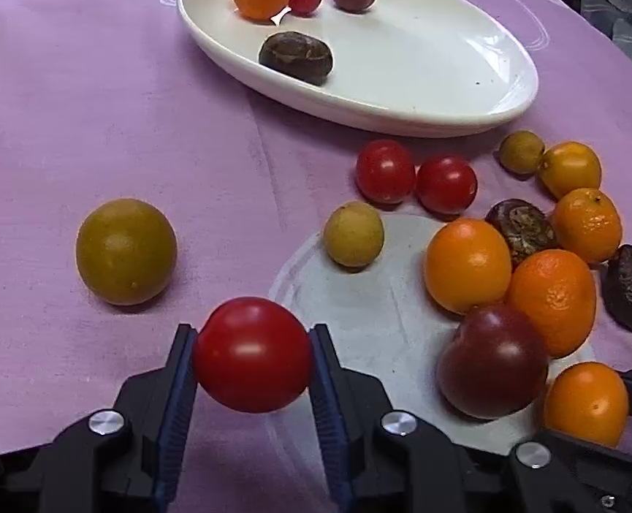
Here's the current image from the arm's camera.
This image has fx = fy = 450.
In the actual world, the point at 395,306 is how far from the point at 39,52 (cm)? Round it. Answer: around 28 cm
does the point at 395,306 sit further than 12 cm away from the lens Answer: yes
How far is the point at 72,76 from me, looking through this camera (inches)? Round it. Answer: around 9 in
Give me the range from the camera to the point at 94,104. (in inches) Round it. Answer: around 9 in
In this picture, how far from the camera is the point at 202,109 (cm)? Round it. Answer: around 23 cm
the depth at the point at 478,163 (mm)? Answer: around 249 mm
